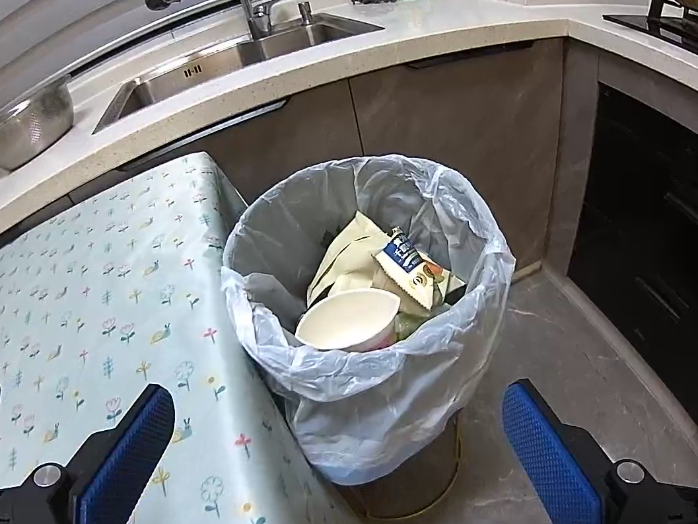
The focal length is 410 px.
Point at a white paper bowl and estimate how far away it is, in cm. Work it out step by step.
Pixel: (346, 318)
Opposite edges: (300, 320), (397, 320)
Apparent size = 397 - 300 = 97 px
Real size ≈ 7.6 cm
Depth = focal length · real size / apparent size = 410 · 7.6 / 97 = 32.1 cm
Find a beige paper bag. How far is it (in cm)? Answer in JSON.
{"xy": [350, 253], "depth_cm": 41.6}
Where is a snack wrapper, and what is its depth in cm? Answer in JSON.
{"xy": [414, 266], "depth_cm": 35.6}
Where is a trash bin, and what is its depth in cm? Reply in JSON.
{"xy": [271, 359], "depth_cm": 28.2}
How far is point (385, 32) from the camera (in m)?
0.643
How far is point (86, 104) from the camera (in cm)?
87.3
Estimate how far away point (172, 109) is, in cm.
55.6
